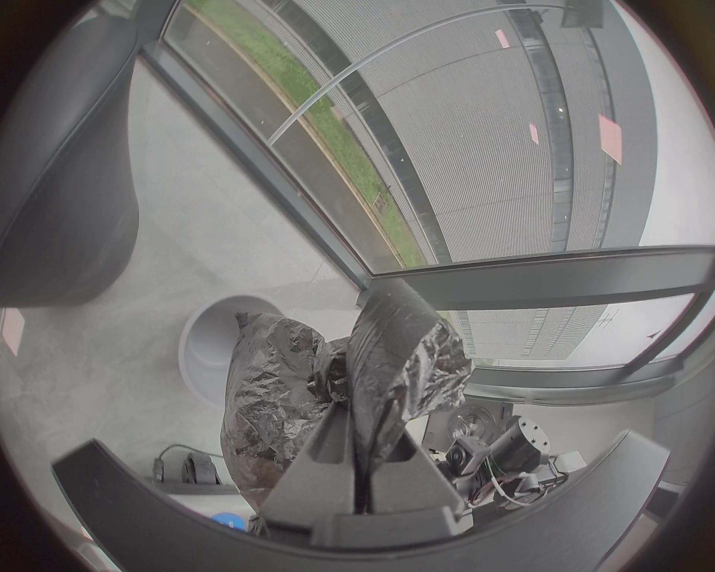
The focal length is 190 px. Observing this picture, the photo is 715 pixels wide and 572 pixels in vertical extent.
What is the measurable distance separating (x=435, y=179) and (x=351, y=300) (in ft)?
1.98

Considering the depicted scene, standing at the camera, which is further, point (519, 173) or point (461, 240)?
point (461, 240)

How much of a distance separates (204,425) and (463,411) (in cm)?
198.1

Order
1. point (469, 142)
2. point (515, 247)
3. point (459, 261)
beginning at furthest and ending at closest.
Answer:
point (459, 261), point (515, 247), point (469, 142)

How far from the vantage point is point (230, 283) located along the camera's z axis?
49.2 cm

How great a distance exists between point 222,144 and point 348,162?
42.1cm

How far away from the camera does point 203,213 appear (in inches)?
16.89

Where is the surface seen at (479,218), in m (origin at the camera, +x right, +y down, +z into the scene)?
(0.382, -0.218, 0.532)

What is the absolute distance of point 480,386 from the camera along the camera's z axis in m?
1.61

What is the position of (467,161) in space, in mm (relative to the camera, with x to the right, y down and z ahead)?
(288, -330, 411)

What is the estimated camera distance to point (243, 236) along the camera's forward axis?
1.724ft

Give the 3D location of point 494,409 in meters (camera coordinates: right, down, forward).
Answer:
(1.248, 1.115, 1.365)

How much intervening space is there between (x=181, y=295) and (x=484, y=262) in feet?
3.13

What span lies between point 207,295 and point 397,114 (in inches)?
26.50

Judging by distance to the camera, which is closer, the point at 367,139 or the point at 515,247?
the point at 367,139

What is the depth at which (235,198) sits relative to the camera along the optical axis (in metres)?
0.50

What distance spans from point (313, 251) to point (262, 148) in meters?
0.42

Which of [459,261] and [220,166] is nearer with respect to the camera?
[220,166]

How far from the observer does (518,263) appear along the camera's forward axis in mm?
558

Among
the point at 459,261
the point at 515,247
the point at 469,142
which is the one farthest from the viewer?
the point at 459,261

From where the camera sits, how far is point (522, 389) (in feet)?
4.39

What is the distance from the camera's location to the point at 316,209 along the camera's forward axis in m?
0.70

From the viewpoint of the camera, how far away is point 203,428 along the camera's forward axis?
14.62 inches
